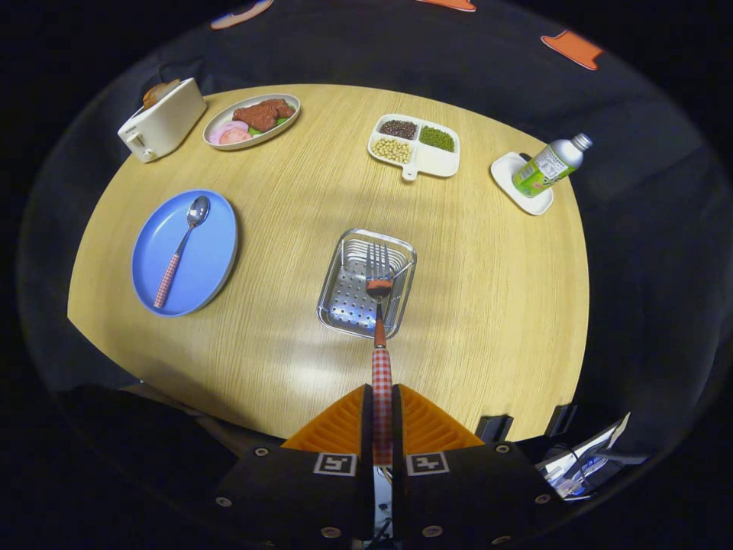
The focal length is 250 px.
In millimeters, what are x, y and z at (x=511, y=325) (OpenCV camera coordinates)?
(210, 82, 312)

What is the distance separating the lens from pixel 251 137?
1.172ft

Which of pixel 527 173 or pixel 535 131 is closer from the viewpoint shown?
pixel 527 173

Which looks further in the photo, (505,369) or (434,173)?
(434,173)

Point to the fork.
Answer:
(380, 305)

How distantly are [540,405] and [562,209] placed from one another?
41.8 centimetres

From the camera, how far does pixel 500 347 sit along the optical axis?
12.00 inches

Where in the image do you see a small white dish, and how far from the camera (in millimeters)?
[508, 182], 360 millimeters

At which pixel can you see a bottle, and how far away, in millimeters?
(550, 166), 266 millimeters

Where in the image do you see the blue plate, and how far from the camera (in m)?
[212, 253], 0.301 m

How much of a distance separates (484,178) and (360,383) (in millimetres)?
411

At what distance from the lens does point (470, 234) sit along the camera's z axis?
33.7cm

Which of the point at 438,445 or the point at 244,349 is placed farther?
the point at 244,349

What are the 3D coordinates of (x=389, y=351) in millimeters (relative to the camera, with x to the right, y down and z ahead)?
(28, 109, 296)

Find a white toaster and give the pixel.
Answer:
(163,120)

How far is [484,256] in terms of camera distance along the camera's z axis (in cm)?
33.1

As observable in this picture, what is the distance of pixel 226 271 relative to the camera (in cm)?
27.6

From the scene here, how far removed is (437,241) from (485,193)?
13.9 cm

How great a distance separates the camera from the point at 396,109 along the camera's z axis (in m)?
0.407

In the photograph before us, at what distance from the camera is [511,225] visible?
344 mm

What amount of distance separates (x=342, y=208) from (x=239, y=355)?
268mm

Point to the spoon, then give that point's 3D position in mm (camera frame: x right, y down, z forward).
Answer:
(181, 247), at (-276, -49, 295)

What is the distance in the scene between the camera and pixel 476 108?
0.468 metres
